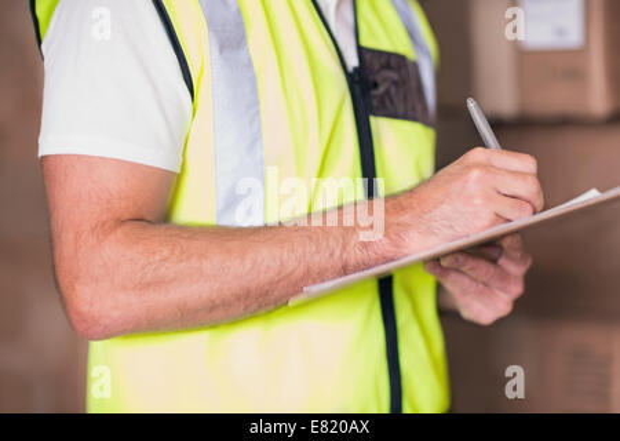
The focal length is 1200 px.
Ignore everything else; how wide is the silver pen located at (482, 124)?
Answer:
11 millimeters.
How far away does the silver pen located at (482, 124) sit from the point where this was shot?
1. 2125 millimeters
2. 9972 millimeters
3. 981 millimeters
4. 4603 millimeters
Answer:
3
